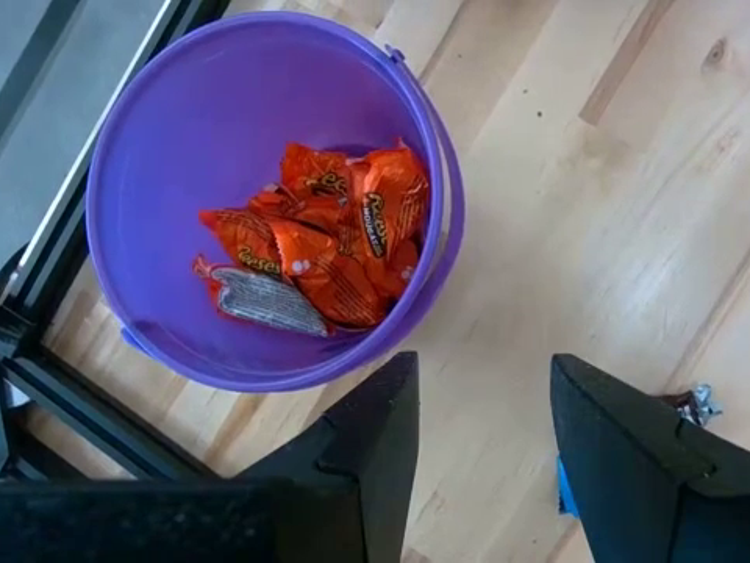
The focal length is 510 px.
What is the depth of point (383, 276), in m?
0.26
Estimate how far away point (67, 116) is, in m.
1.35
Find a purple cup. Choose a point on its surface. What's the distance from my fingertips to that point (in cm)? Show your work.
Where the fingertips would meet: at (487, 374), depth ≈ 11.0 cm
Purple cup: at (271, 78), depth ≈ 22.9 cm
Forward = object depth - fingertip depth = 22.9 - 11.0 = 11.9 cm
Right of the fingertips ≈ -8.7 cm
Down from the fingertips ≈ -11.3 cm
Straight-line distance = sqrt(forward^2 + right^2 + down^2) = sqrt(11.9^2 + (-8.7)^2 + (-11.3)^2) = 18.6 cm
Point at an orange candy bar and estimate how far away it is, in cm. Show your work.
Pixel: (242, 232)
Edges: (224, 210), (277, 274)
Size in the image = sqrt((277 - 224)^2 + (274 - 210)^2) = 83 px
Physical size ≈ 4.3 cm
Depth = focal length * physical size / size in the image = 510 * 4.3 / 83 = 26.4 cm
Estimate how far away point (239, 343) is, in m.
0.23
